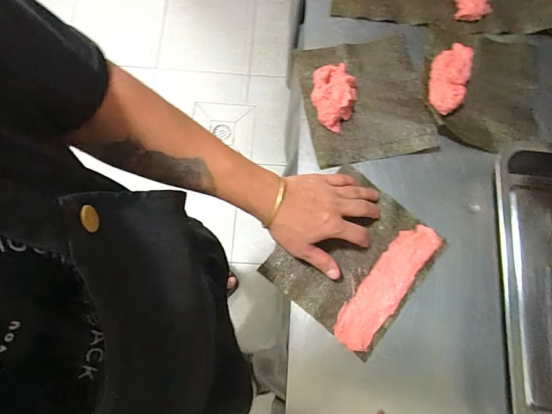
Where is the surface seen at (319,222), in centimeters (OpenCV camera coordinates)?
(5.3, 1.9, 42.2)

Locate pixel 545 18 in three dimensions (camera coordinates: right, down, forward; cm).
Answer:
(44.5, -31.1, 57.3)

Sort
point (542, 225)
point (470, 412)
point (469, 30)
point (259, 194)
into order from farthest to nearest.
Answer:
point (469, 30) → point (542, 225) → point (470, 412) → point (259, 194)

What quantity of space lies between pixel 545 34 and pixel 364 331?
56.9cm

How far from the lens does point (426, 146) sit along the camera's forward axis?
0.522 m

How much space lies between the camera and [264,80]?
4.859ft

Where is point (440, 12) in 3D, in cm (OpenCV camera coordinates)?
(27.9, -32.9, 58.7)

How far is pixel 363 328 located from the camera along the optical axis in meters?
0.458

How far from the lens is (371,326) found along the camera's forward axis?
459 mm

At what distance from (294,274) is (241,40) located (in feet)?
4.543

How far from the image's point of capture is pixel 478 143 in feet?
1.724

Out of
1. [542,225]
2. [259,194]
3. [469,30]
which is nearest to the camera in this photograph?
[259,194]

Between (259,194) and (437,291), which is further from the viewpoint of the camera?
(437,291)

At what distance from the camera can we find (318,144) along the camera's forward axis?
523mm

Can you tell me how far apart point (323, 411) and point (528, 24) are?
2.312 ft

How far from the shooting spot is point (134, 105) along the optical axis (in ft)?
1.122

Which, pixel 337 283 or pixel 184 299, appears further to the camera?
pixel 337 283

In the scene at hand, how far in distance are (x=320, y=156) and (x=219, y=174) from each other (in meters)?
0.187

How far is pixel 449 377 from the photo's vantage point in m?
0.466

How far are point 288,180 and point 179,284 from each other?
0.215m

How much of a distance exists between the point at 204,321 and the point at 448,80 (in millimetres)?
501

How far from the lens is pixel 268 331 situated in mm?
1245

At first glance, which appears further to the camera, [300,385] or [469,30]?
[469,30]
